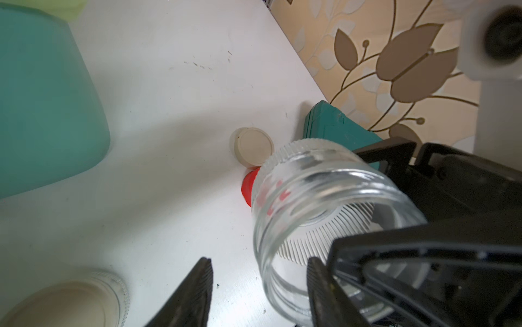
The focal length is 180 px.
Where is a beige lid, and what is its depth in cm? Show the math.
Pixel: (252, 145)
Opposite edges: (239, 161), (265, 132)
Apparent size = √((265 − 239)² + (161 − 132)²) = 39 px
Physical size ≈ 8.0 cm
Depth = focal length × physical size ÷ apparent size = 180 × 8.0 ÷ 39 = 36.9 cm
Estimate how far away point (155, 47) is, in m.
0.360
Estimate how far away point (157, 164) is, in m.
0.289
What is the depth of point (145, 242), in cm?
24.9
